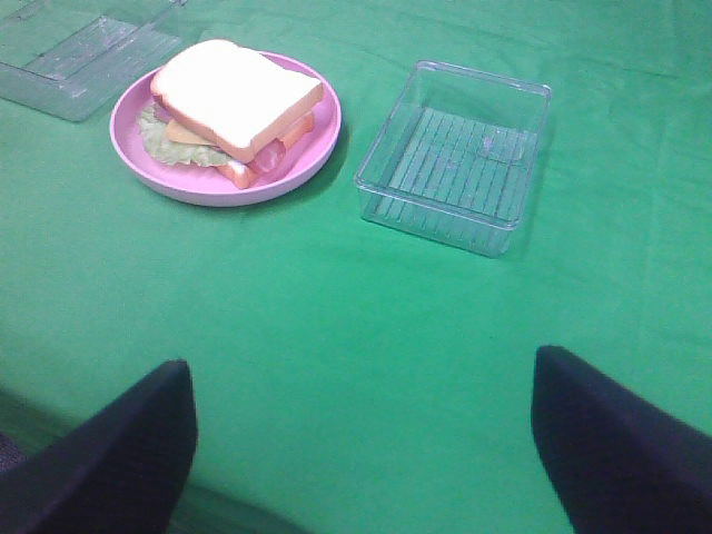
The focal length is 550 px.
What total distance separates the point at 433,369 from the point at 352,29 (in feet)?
1.458

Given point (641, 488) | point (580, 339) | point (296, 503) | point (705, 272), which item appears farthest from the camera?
point (705, 272)

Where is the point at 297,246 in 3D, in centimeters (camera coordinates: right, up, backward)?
(-4.7, 0.0, -44.9)

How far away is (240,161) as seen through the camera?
47.4cm

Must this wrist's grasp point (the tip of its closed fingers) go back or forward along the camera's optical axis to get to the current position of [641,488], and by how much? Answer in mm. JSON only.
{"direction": "back", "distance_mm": 40}

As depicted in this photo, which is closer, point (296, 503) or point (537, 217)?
point (296, 503)

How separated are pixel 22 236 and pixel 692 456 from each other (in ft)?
1.589

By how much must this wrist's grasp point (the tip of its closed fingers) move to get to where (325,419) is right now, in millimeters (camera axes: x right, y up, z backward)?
(-19, -80, -238)

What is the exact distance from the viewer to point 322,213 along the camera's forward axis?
47.3cm

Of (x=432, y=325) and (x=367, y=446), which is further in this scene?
(x=432, y=325)

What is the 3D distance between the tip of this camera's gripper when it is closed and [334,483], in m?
0.241

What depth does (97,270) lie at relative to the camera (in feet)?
1.402

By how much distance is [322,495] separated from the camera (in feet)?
1.081

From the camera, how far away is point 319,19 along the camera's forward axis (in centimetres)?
67.3

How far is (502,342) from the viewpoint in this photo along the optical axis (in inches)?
15.73

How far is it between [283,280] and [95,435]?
0.342m

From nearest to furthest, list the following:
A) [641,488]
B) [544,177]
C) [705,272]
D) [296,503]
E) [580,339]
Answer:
[641,488] < [296,503] < [580,339] < [705,272] < [544,177]

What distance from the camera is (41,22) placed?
0.645 meters

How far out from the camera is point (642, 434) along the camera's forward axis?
0.082 m

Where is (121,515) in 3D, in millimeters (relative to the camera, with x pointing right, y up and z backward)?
(-35, -41, -85)

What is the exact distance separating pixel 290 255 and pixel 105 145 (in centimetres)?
21.9

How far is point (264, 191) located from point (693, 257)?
355mm

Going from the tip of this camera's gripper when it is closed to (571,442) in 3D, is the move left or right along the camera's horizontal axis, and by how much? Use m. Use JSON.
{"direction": "right", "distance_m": 0.040}

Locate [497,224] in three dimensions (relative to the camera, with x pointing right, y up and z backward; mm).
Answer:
(106, 16, -413)

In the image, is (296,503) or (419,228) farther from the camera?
(419,228)

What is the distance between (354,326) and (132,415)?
0.315 meters

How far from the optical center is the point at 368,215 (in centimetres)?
47.1
